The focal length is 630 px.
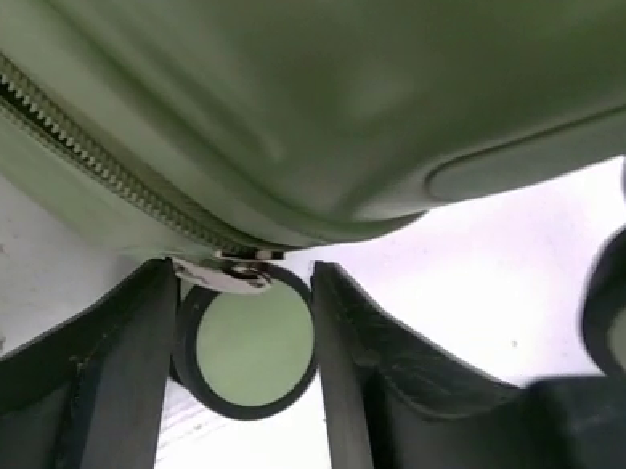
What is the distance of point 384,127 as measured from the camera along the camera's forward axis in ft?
0.350

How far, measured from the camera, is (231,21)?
9.7 centimetres

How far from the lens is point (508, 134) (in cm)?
10.2

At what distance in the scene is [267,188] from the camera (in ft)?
0.393

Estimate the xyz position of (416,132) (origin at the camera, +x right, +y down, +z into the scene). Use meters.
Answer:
(0.017, -0.017, 0.106)

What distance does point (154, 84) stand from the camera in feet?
0.359

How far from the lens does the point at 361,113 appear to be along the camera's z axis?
10.5 centimetres

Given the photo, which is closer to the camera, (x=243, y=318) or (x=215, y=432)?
(x=243, y=318)

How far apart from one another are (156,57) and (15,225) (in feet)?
0.483

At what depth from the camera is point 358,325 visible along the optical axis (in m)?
0.102

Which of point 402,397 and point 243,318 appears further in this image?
point 243,318

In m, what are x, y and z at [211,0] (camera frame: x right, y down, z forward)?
(-0.016, -0.036, 0.095)

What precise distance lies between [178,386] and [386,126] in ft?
0.587

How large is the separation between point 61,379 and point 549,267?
0.355 m

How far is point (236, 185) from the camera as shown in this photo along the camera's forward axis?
0.117 m

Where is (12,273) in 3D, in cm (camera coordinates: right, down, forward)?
(-11.0, 1.4, 22.2)

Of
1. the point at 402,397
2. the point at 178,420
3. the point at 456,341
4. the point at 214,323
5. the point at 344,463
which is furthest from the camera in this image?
the point at 456,341

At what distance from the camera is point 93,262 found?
238 millimetres

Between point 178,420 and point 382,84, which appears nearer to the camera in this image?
point 382,84

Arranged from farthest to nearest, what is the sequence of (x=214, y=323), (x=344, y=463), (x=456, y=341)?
1. (x=456, y=341)
2. (x=214, y=323)
3. (x=344, y=463)

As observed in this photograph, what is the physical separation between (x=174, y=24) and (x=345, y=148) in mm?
36

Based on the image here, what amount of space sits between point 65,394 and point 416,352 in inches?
1.90

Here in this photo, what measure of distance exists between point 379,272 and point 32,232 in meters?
0.164
